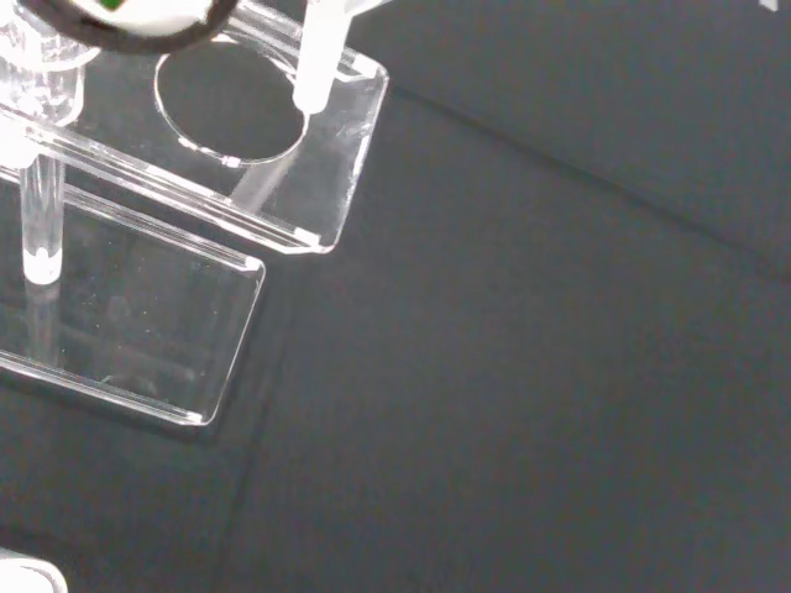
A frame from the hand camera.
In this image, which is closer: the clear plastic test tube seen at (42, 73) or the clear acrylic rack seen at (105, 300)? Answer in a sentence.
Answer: When the clear plastic test tube seen at (42, 73) and the clear acrylic rack seen at (105, 300) are compared by distance to the camera, the closer is the clear plastic test tube.
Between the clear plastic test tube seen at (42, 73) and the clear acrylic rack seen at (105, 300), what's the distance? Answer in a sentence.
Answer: Between the clear plastic test tube seen at (42, 73) and the clear acrylic rack seen at (105, 300), the distance is 19 cm.
